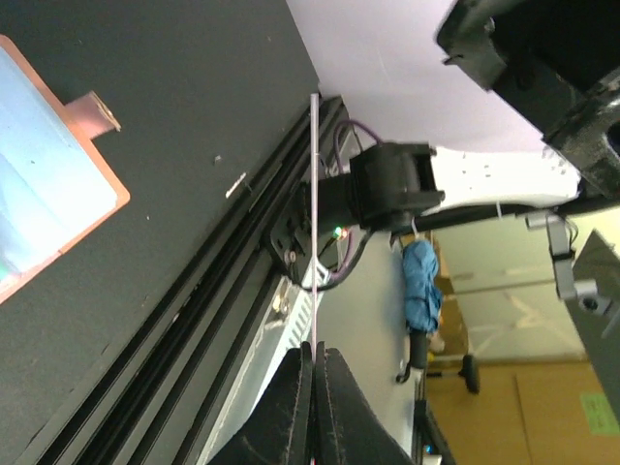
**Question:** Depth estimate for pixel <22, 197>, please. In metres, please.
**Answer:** around 0.184 metres

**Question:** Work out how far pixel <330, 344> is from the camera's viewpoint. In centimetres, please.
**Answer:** around 45.8 centimetres

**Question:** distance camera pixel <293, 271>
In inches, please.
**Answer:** around 15.5 inches

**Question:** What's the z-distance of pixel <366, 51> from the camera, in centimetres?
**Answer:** around 62.6 centimetres

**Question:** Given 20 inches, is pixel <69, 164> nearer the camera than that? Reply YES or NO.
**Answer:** YES

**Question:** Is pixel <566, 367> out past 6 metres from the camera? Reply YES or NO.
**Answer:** NO

